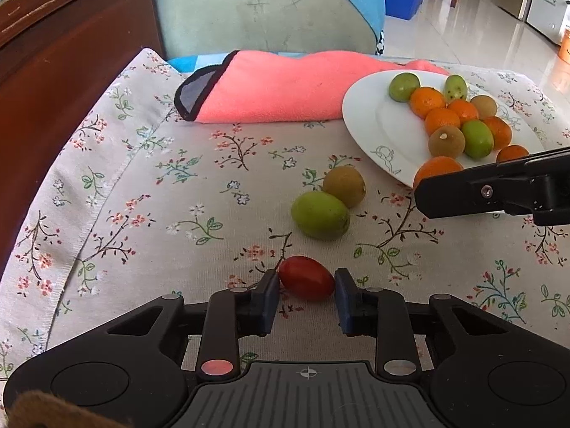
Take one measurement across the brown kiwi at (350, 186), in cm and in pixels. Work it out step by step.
True span ≈ 2.8 cm
Edges: (328, 171), (364, 196)
Span in pixels = sqrt((364 - 328)^2 + (196 - 171)^2) = 44 px
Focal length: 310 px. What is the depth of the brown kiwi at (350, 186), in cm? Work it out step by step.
Distance from the camera = focal length * true span / span in pixels = 310 * 2.8 / 44 = 19.7 cm
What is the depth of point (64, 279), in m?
0.160
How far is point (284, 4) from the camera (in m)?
0.358
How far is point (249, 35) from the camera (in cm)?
39.3
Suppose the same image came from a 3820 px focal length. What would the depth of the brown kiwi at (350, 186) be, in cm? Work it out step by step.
Distance from the camera = focal length * true span / span in pixels = 3820 * 2.8 / 44 = 243.1 cm
